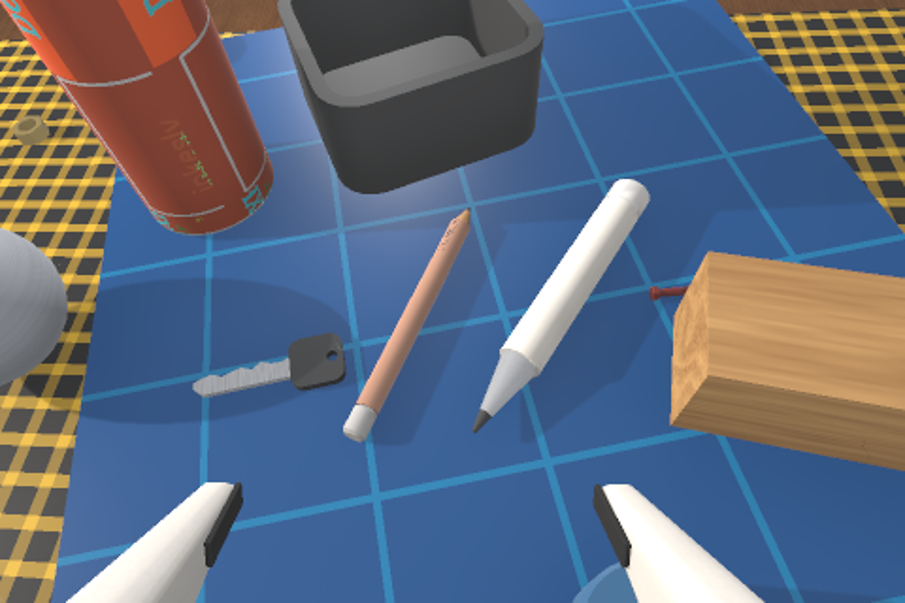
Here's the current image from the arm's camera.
Operator: I need the approach-axis distance from the fingertips to the tray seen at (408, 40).
Robot: about 23 centimetres
Operator: Operator question: how far should I jog the arm left/right and up/down to center on the block?
Robot: right: 10 centimetres and up: 0 centimetres
Operator: Tell me the sideways offset of the bolt relative to the end effector.
Robot: right: 8 centimetres
Operator: Quick sanity check: is the key closer than 20 centimetres to the end effector tips? Reply YES or NO.
Robot: YES
